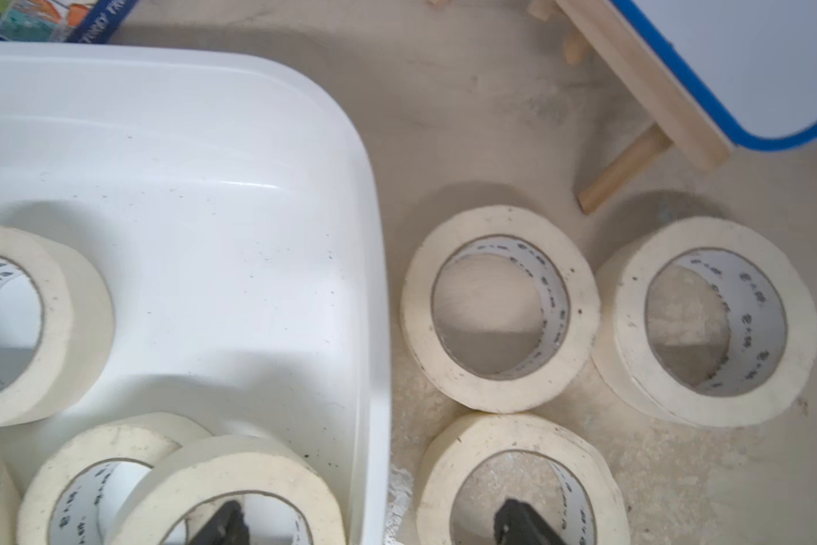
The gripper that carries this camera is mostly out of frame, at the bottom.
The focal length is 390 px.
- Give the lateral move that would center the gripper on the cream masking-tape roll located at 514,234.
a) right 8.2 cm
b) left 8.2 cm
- a) right 8.2 cm
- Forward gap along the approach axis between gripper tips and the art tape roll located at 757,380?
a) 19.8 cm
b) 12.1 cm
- b) 12.1 cm
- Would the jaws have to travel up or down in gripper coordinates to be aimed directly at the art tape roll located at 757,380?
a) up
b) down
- b) down
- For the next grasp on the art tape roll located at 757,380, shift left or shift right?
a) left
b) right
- b) right
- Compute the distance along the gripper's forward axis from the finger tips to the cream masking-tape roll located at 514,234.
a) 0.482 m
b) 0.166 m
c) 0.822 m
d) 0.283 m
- b) 0.166 m
